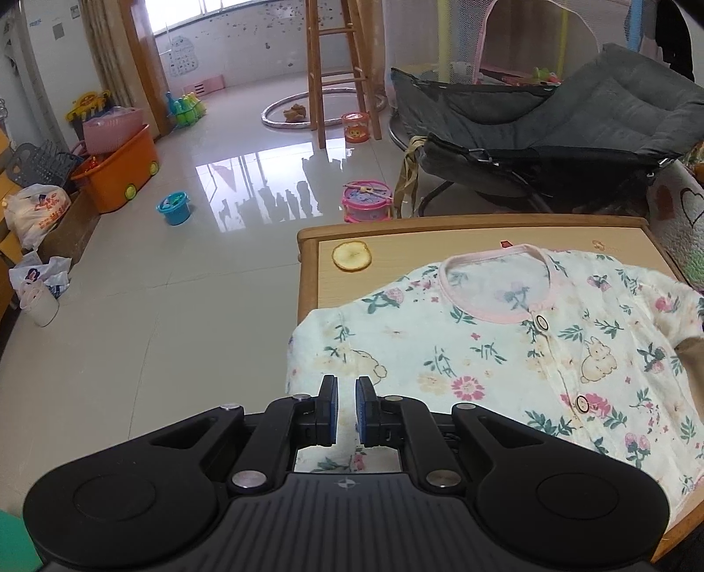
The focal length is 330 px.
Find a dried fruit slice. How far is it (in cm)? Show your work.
Pixel: (352, 256)
Edges: (332, 261), (370, 251)
Size in the image = √((370 − 332)² + (261 − 251)²) = 39 px
Physical size ≈ 3.9 cm
Depth = focal length × physical size ÷ size in the image = 330 × 3.9 ÷ 39 = 33.0 cm
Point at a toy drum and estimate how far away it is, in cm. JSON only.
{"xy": [368, 200], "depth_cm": 102.7}
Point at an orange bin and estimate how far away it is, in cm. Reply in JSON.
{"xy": [121, 176], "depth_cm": 138.2}
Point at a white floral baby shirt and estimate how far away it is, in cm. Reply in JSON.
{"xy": [506, 348], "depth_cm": 23.9}
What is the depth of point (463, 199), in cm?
96.9
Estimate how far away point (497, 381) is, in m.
0.22
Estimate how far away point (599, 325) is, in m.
0.24
